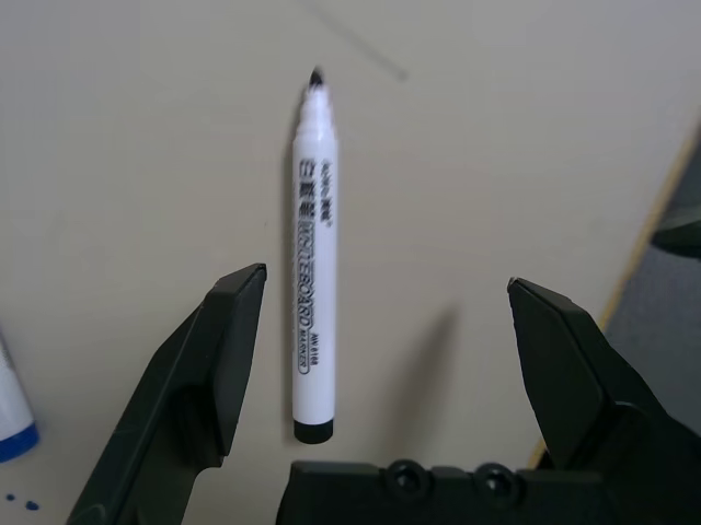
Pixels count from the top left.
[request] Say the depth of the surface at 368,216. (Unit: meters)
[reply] approx. 0.150 m
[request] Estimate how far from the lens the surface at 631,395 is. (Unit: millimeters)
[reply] approx. 77 mm
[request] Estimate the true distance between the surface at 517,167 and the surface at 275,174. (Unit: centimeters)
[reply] approx. 8.4 cm
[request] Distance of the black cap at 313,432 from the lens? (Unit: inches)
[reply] approx. 6.2 in
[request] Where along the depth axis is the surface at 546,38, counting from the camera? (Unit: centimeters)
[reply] approx. 14.5 cm
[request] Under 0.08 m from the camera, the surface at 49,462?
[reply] no
